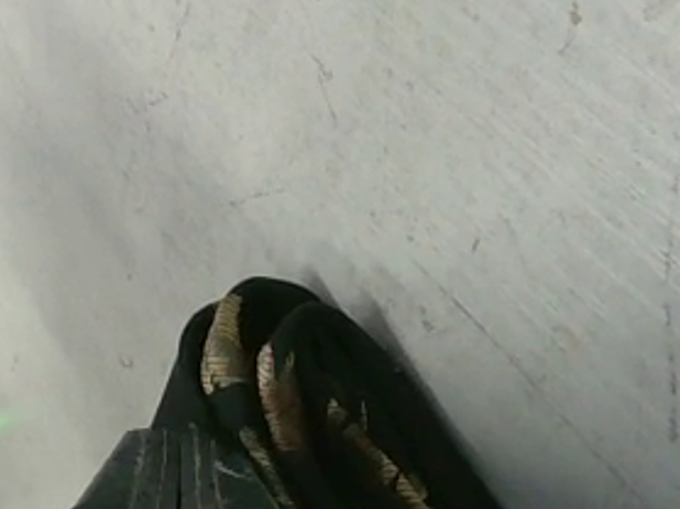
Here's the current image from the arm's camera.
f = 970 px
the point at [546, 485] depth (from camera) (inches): 5.2
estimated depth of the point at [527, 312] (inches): 5.1
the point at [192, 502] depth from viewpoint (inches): 4.3
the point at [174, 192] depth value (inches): 7.8
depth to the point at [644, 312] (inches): 4.5
